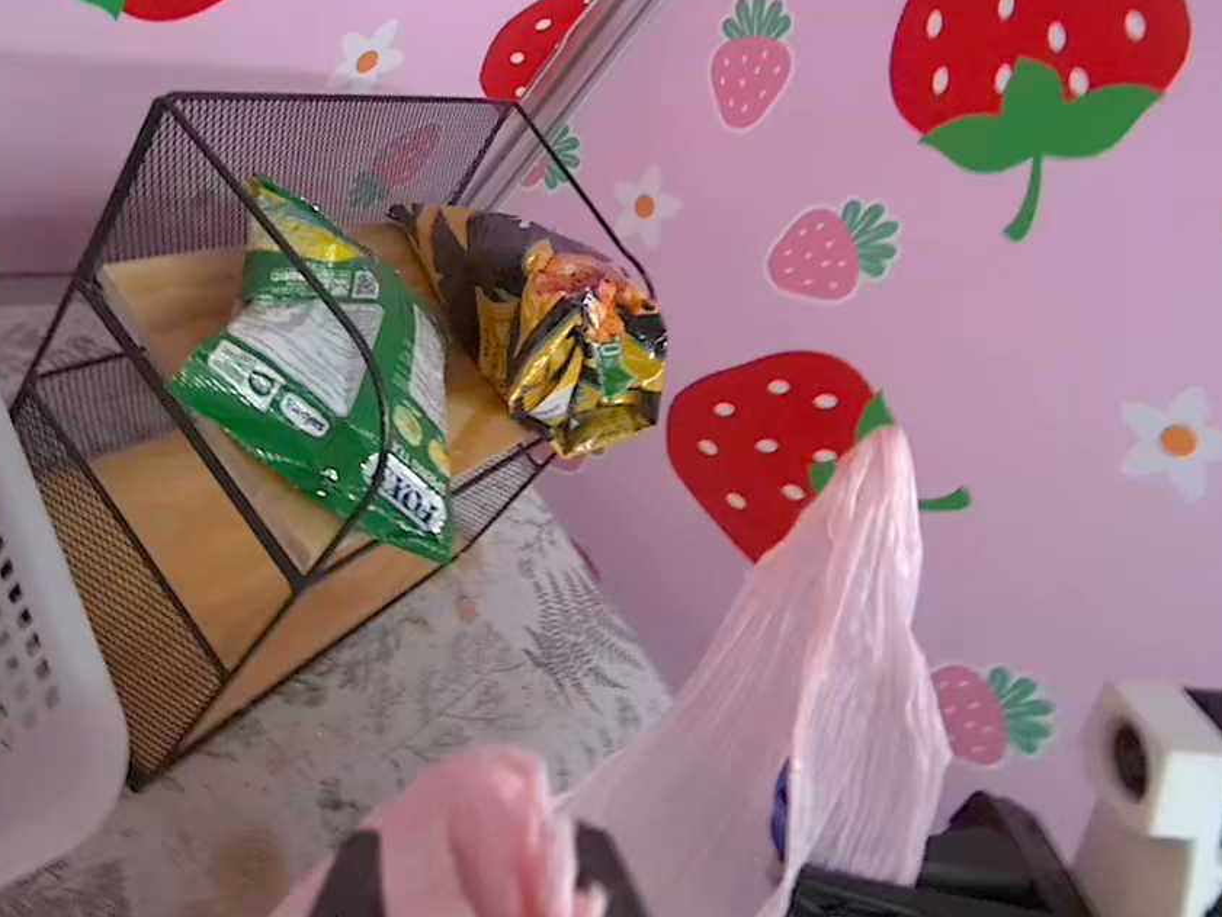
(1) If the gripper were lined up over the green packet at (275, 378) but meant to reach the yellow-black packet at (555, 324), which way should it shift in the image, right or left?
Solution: Right.
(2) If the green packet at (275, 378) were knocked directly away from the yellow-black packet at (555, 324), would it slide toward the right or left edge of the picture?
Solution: Left.
